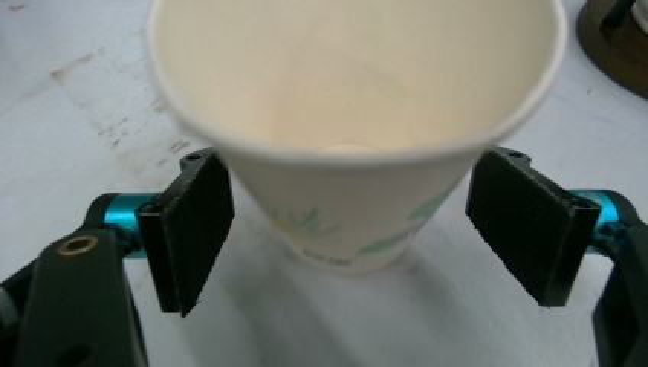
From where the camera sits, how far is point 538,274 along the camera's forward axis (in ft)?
0.234

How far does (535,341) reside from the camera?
0.322 ft

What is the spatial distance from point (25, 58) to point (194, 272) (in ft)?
0.671

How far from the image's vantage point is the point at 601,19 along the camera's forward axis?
160mm

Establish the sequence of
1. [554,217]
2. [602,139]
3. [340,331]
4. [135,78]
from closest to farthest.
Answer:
[554,217], [340,331], [602,139], [135,78]

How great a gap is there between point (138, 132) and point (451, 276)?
146mm

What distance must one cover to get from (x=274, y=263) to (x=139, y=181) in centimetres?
7.0

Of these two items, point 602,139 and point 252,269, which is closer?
point 252,269

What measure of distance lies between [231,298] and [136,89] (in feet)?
0.404

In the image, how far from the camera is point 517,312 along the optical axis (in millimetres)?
103

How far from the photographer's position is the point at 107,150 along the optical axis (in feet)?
0.487

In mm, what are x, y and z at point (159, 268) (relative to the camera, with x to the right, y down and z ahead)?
(-33, 17, 66)

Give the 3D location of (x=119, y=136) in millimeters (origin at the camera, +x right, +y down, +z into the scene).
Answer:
(-94, -21, 152)

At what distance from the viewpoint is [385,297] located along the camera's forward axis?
10.8cm

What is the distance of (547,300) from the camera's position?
7.1cm

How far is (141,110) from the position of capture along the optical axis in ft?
0.527

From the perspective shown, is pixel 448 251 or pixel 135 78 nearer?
pixel 448 251
